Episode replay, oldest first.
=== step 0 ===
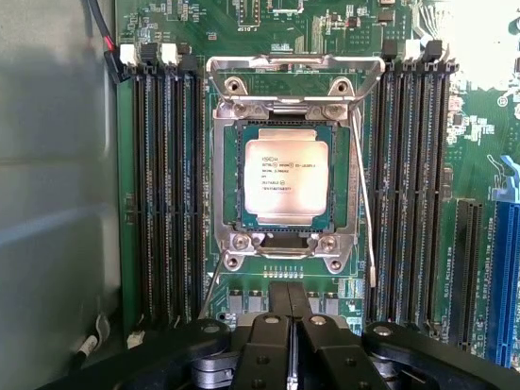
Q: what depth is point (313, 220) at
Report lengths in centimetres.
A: 19.5 centimetres
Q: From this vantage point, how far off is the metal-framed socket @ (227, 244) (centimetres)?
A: 20.3 centimetres
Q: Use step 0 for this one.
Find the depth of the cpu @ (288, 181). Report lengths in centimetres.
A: 19.3 centimetres
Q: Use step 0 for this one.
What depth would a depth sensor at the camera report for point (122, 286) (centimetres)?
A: 21.2 centimetres
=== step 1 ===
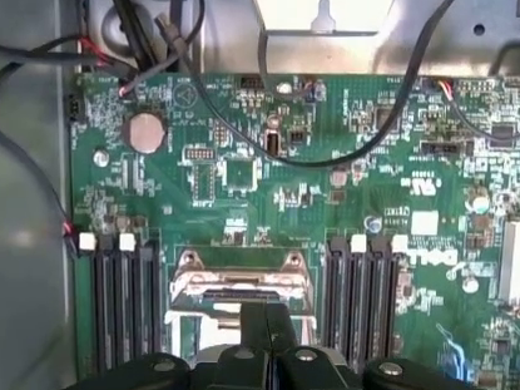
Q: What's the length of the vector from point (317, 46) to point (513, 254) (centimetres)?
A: 14.6 centimetres
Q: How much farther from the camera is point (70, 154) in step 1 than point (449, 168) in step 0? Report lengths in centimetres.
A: 6.2 centimetres
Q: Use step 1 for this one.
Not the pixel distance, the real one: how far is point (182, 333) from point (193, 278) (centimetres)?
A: 3.3 centimetres
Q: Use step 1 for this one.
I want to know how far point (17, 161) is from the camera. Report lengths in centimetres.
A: 20.0 centimetres
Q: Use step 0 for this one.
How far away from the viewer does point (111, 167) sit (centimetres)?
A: 19.9 centimetres
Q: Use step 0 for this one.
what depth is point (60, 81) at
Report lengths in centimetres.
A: 15.2 centimetres
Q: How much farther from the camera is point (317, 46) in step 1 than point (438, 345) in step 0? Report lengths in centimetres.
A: 16.4 centimetres
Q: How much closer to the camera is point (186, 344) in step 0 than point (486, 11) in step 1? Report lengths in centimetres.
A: 16.4 centimetres
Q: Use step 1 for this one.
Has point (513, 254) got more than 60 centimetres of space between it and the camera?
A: No
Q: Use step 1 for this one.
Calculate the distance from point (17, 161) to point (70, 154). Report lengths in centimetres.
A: 5.8 centimetres
